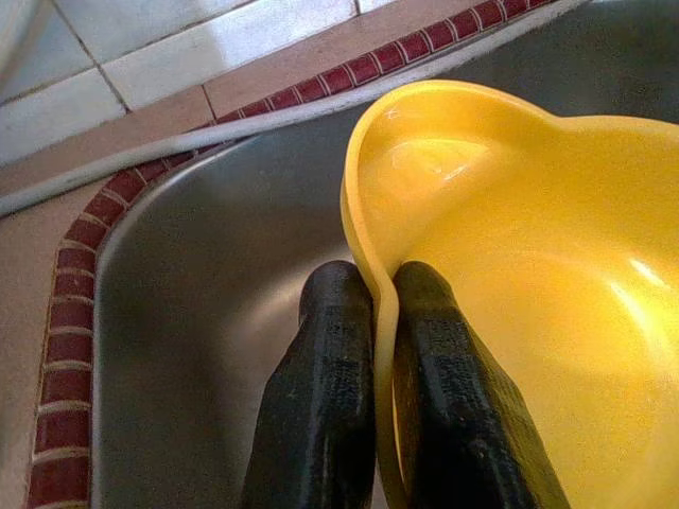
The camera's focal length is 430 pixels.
<question>How far do you reckon the surface at x=132, y=390 is from the surface at x=359, y=60 (cm)?</question>
<answer>23.0 centimetres</answer>
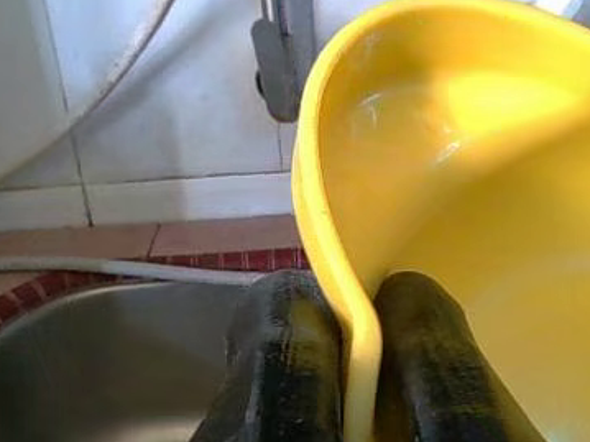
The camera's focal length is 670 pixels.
<question>How far do you reckon the surface at x=206, y=316 is from the surface at x=364, y=107 (cm)?</question>
<answer>38.2 centimetres</answer>
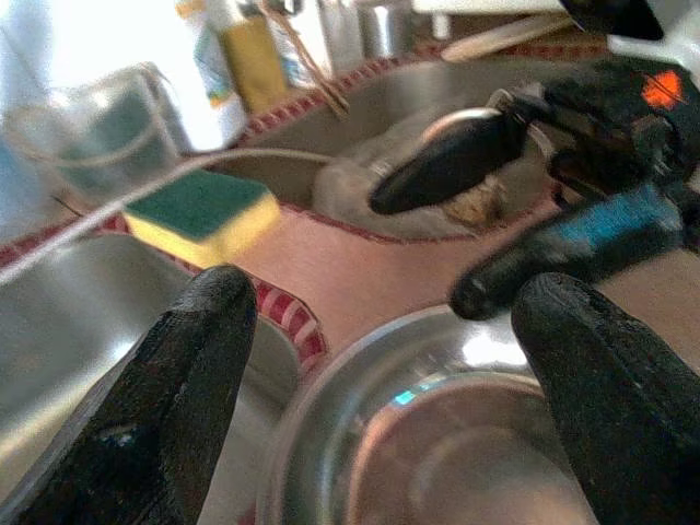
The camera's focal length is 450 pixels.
<question>How far do you reckon the surface at x=560, y=485 is from the surface at x=442, y=116 (cm)?</question>
<answer>51.9 centimetres</answer>
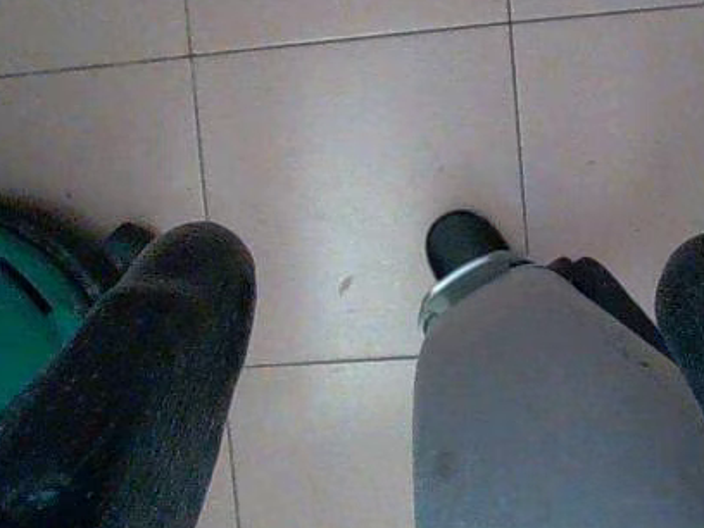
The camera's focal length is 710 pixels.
<question>How far do you reckon the surface at x=371, y=126 is from the surface at x=553, y=513 (cm)?</question>
<answer>51.4 centimetres</answer>
